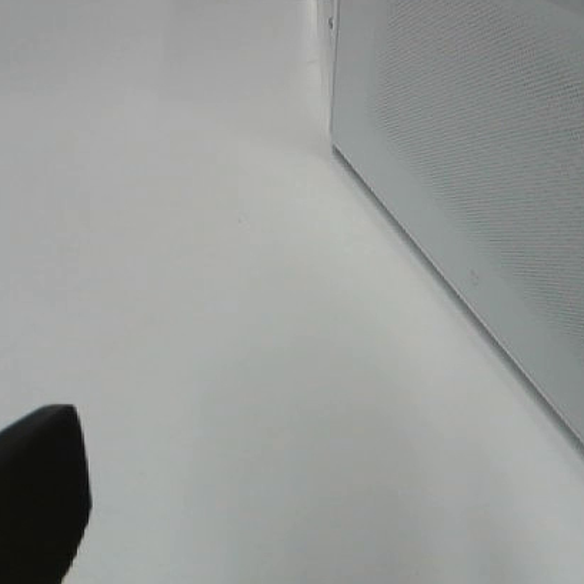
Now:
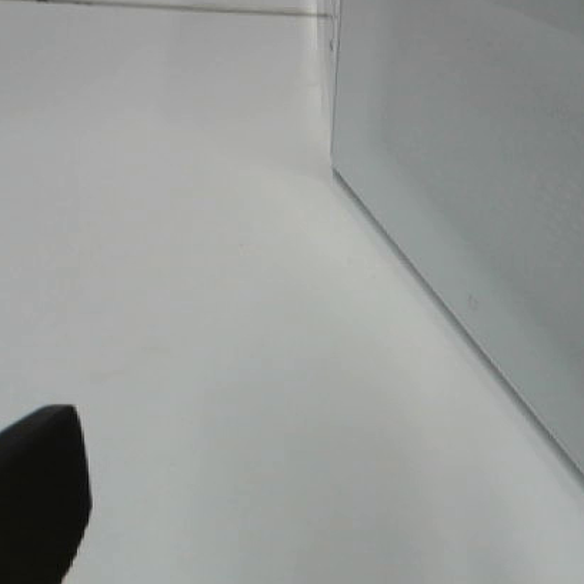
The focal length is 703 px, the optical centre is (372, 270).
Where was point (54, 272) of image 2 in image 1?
[53, 249]
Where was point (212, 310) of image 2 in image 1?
[212, 288]
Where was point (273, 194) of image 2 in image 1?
[273, 173]
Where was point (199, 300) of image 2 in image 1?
[199, 278]
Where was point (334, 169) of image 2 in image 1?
[334, 146]
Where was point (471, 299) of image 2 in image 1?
[473, 276]
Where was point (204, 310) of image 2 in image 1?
[205, 288]
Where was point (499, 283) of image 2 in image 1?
[500, 259]
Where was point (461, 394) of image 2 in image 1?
[463, 371]
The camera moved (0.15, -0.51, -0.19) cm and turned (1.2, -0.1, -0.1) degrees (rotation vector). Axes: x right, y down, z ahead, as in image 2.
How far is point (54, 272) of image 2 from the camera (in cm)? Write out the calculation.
In image 1: (53, 249)
Lens distortion: small
With the camera's turn undone = (53, 249) rotated by (-1.2, 0.1, 0.1) degrees = (55, 263)
Parallax in y = 263 - 272 = -9 px, too small to triangulate
Estimated depth ≈ 45.8 cm
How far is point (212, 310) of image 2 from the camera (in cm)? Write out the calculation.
In image 1: (212, 288)
Lens distortion: small
With the camera's turn undone = (212, 288) rotated by (-1.2, 0.1, 0.1) degrees = (213, 302)
Parallax in y = 302 - 310 = -8 px, too small to triangulate
Estimated depth ≈ 45.0 cm
